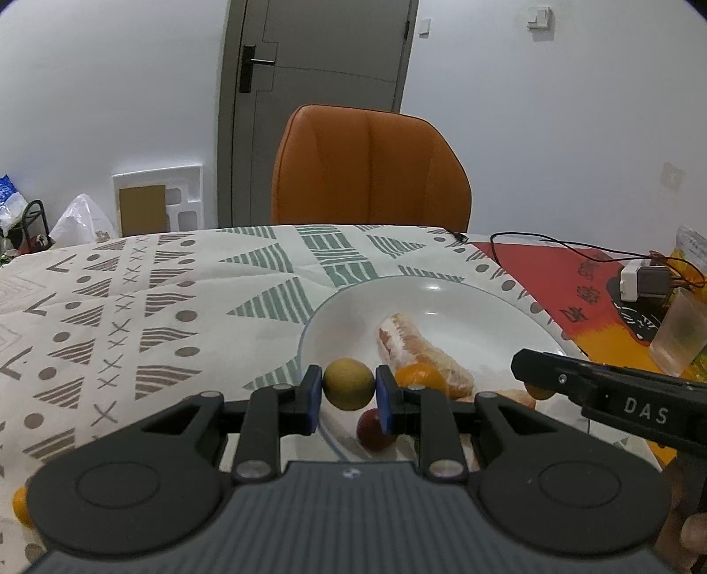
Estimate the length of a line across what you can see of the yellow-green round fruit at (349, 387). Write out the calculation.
Actual size ~ 2.4 cm
Opposite edges: (349, 357), (349, 411)
Apparent size = 411 - 357 = 54 px
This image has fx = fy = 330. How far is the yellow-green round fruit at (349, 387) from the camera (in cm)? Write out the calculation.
Distance = focal length * actual size / apparent size = 330 * 2.4 / 54 = 14.7 cm
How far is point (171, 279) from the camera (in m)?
0.284
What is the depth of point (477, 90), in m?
0.969
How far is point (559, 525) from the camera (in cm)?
3.7
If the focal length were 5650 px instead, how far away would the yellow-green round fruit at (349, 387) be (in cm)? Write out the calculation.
Distance = focal length * actual size / apparent size = 5650 * 2.4 / 54 = 251.1 cm
